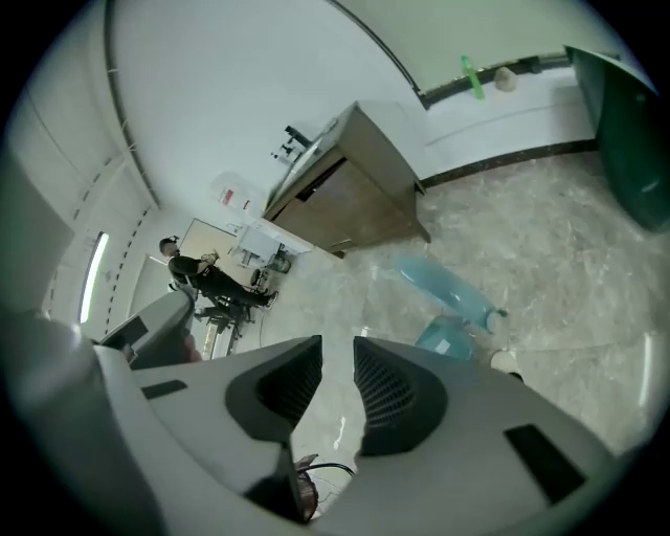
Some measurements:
Question: Out of the spot at (404, 321) and the spot at (246, 327), which one is the farther away?
Answer: The spot at (246, 327) lies farther out.

Question: Are the camera and the spot at (305, 221) separated by more than 200 cm? True or false?
Answer: false

Question: Guess how far the spot at (308, 213) is from the lens.
Answer: About 90.4 cm from the camera.

Question: whats closer to the camera the spot at (332, 353) or the spot at (401, 306)
Answer: The spot at (401, 306) is closer to the camera.

Question: How far is the spot at (353, 391) from where the picture was taken?
Answer: The depth is 85.3 cm.

Question: What distance separates the spot at (401, 306) from the spot at (246, 327)?
Answer: Roughly 333.0 cm in a straight line.

Question: What's the spatial distance between the spot at (332, 353) and the spot at (353, 391)?
Answer: Estimated: 32.2 cm.

